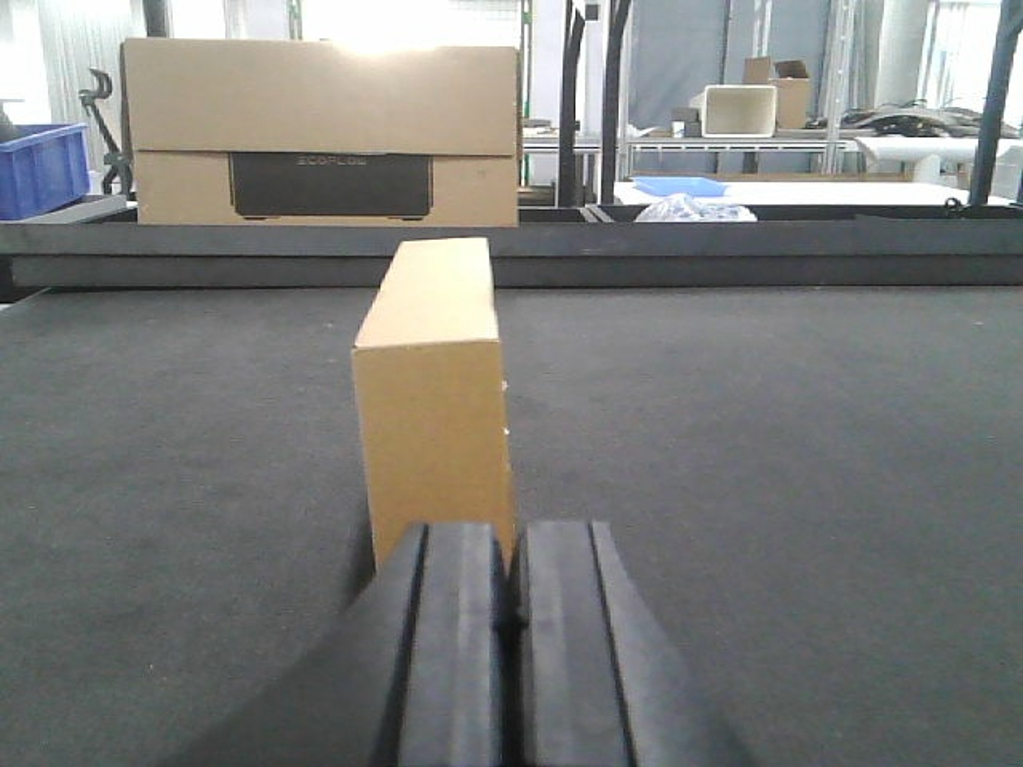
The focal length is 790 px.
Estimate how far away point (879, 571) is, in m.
0.416
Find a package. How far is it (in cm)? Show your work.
Location: (435, 409)
Opposite edges: (359, 407), (504, 396)
Size in the image = √((504 − 359)² + (407 − 396)²) = 145 px
Real size ≈ 5.3 cm
Distance = focal length × real size ÷ size in the image = 790 × 5.3 ÷ 145 = 28.9 cm
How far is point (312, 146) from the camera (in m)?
0.958
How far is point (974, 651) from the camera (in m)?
0.358
